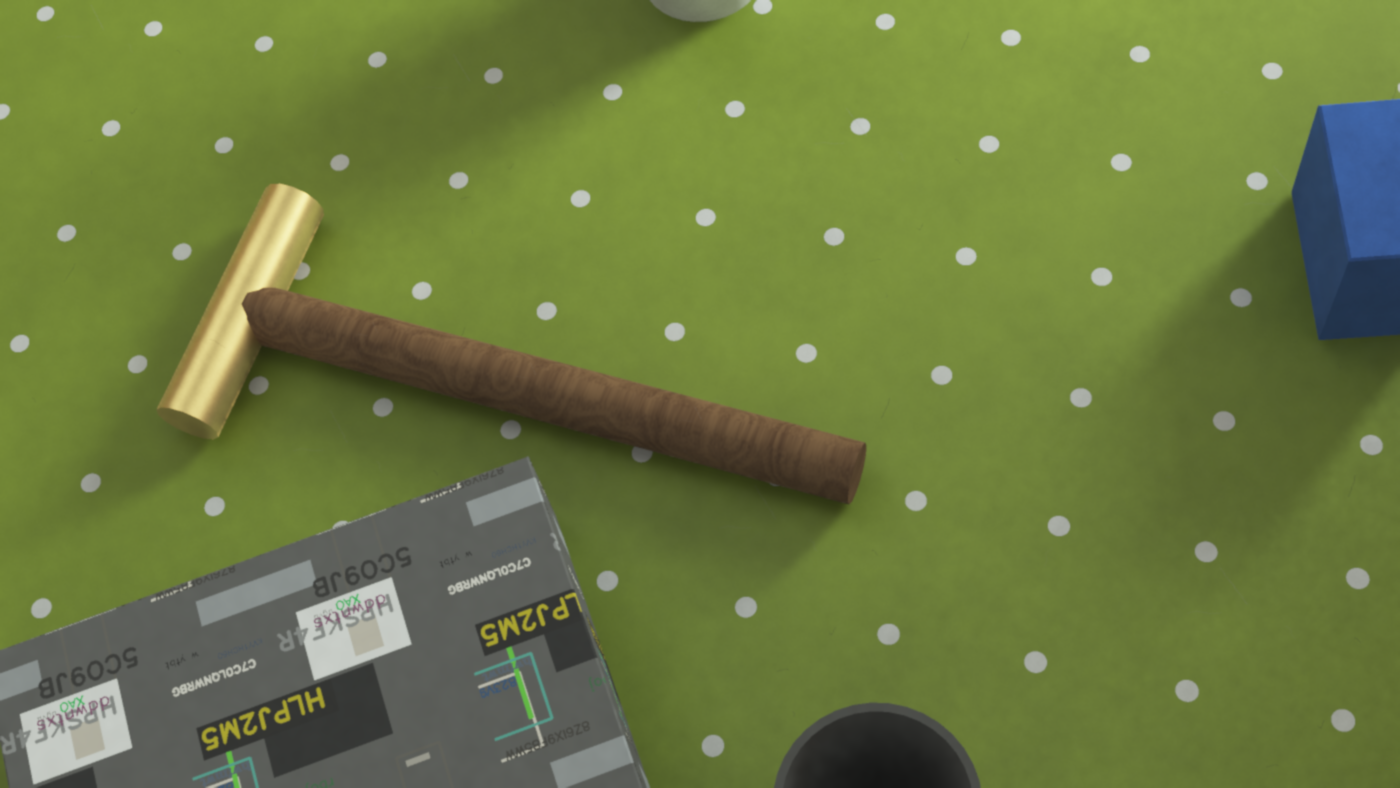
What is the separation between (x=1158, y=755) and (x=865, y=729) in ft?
0.417

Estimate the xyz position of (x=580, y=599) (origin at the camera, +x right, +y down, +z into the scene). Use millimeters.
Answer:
(-44, 76, 720)

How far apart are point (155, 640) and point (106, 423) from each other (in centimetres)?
14.5

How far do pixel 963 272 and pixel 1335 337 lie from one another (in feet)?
0.490

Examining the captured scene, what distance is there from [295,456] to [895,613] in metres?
0.255

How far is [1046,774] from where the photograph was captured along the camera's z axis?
711 mm

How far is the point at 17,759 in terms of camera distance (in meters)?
0.692

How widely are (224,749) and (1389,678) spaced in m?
0.421

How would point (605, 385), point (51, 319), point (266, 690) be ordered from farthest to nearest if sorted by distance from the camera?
point (51, 319), point (605, 385), point (266, 690)

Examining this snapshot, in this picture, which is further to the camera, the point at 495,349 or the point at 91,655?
the point at 495,349

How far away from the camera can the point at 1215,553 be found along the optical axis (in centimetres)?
74.0

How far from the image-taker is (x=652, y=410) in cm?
76.4

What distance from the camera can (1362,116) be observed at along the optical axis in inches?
29.20

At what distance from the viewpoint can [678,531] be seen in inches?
30.25

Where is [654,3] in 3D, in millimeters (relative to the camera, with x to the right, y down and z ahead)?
(-21, -176, 878)

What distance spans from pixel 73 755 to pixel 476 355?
0.216 metres

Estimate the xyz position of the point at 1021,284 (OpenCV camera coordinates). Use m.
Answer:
(0.132, -0.045, 0.800)

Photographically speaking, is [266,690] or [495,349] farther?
[495,349]

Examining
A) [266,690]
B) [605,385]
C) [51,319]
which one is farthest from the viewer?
[51,319]

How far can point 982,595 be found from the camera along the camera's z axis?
2.439 ft

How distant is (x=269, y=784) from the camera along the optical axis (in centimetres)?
67.8

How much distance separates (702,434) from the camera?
75.9cm

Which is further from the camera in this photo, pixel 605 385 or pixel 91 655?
pixel 605 385
